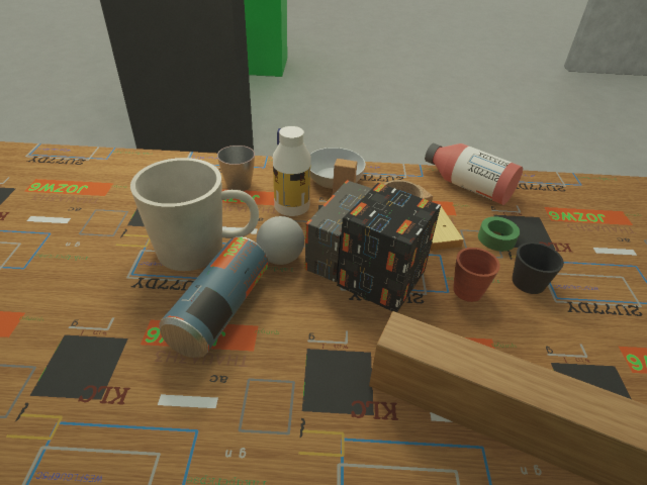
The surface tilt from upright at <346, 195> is 90 deg.
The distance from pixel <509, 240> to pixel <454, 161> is 15.1 centimeters.
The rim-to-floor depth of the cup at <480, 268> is 4.4 centimeters.
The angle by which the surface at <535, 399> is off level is 1 deg.
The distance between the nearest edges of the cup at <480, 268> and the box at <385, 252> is 3.1 centimeters.
